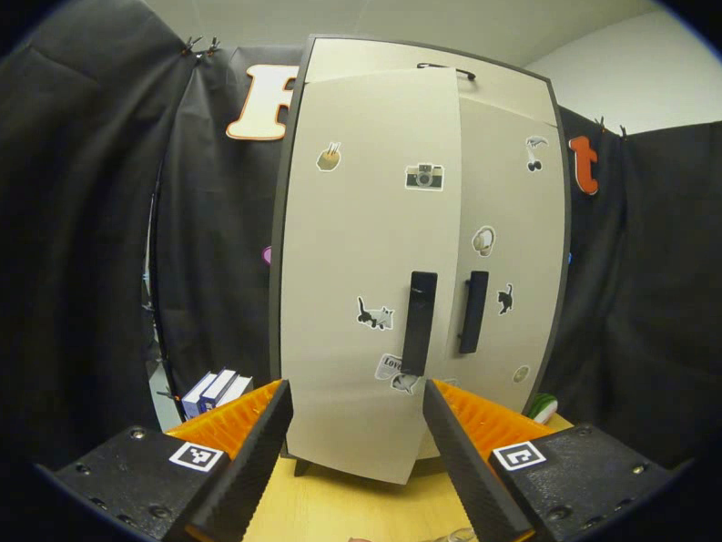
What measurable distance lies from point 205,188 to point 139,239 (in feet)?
0.791

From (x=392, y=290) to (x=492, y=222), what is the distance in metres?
0.215

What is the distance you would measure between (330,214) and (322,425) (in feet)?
1.198

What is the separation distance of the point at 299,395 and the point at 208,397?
0.229 m

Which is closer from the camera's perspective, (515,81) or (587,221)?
(515,81)

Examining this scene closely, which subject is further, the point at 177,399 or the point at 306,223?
the point at 177,399

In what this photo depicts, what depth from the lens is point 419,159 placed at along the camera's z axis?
1.040 ft

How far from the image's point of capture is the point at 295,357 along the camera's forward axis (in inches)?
16.09

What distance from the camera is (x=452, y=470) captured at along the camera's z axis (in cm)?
8.4

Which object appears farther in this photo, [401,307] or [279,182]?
[279,182]

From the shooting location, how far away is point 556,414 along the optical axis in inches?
25.43

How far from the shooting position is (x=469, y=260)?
0.422 m

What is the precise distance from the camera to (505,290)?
0.434 metres

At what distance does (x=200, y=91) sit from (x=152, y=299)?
721 mm

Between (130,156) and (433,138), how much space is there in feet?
2.337

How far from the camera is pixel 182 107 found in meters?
0.611

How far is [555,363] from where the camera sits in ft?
2.759

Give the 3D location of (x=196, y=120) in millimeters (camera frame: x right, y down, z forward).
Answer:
(-478, -486, 636)

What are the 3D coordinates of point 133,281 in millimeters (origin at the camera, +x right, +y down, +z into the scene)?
(-596, 42, 593)

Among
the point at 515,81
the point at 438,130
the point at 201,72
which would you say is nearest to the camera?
the point at 438,130

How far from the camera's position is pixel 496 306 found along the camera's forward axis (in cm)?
43.7

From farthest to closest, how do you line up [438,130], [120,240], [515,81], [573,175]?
[573,175], [120,240], [515,81], [438,130]

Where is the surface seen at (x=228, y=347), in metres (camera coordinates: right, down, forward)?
(-0.375, 0.253, 0.747)
